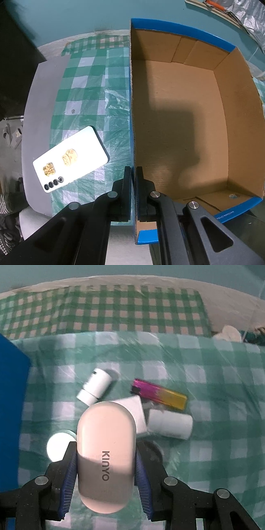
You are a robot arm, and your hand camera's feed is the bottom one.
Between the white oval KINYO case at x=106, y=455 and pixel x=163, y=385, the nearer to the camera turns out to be the white oval KINYO case at x=106, y=455.
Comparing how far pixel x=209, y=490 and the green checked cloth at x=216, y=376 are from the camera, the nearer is pixel x=209, y=490.
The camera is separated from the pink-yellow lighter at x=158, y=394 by 250 millimetres.
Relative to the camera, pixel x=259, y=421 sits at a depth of 253 millimetres.
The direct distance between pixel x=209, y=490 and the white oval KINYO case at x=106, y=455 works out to 218 millimetres.
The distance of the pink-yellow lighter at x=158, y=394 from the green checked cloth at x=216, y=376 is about 104 millimetres.
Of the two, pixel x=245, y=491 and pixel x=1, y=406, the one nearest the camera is pixel x=1, y=406.
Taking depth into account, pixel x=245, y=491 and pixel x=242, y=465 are 48 millimetres apart.
